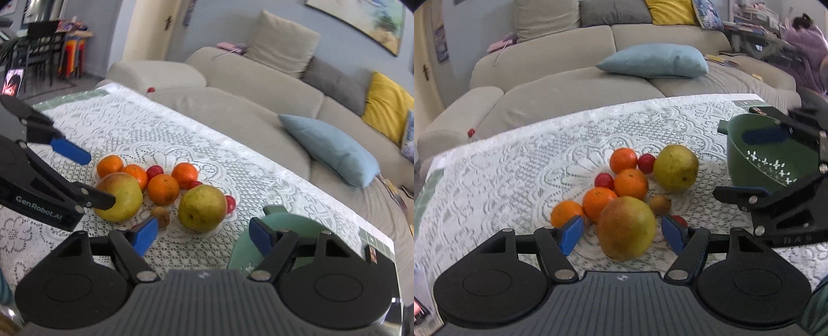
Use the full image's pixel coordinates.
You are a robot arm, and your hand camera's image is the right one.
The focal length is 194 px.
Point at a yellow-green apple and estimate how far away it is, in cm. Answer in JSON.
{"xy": [676, 167], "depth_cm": 23.7}
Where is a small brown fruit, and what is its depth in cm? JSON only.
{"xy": [660, 204], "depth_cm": 23.5}
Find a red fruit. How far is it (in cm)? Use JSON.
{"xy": [471, 132], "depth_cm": 55.8}
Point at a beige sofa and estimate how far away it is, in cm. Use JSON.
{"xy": [569, 85], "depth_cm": 68.0}
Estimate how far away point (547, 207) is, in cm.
26.7
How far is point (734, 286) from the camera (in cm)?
4.8
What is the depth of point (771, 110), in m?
0.455
